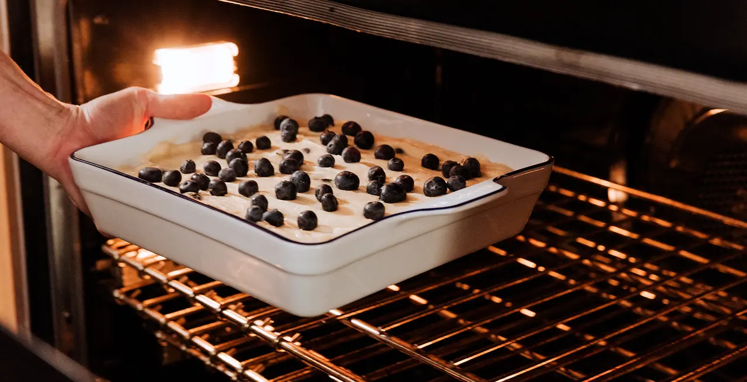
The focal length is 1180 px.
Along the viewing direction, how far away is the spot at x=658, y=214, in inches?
approx. 45.0 inches

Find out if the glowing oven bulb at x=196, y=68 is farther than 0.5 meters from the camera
yes

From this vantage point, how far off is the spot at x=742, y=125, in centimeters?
approx. 104.7 centimeters

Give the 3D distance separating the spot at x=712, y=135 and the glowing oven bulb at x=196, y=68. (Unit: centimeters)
approx. 47.3 centimeters

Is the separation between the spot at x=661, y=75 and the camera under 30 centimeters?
no

